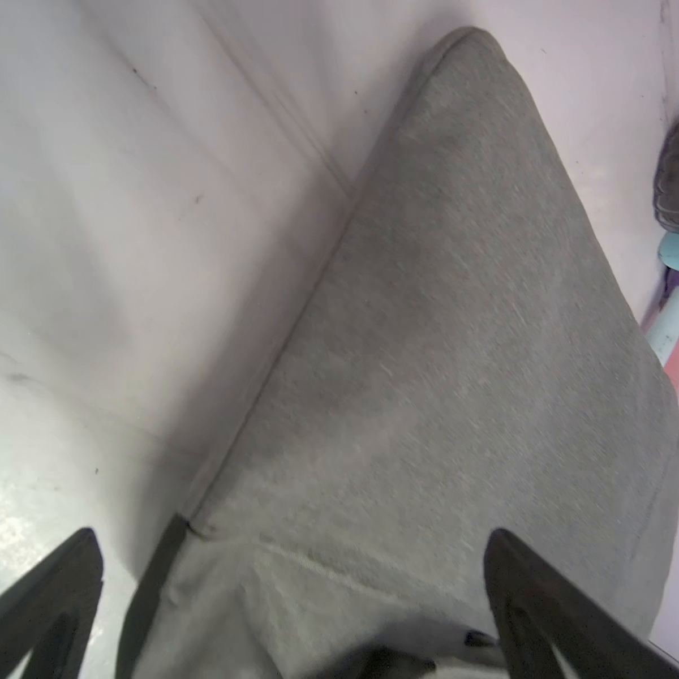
Query: How far ahead of the fingertips, along the gripper's axis, is the laptop bag @ (441,382)? Roughly is fine. Use a full sentence.
Result: The remaining forward travel before the fingers are even with the laptop bag @ (441,382) is 7 centimeters.
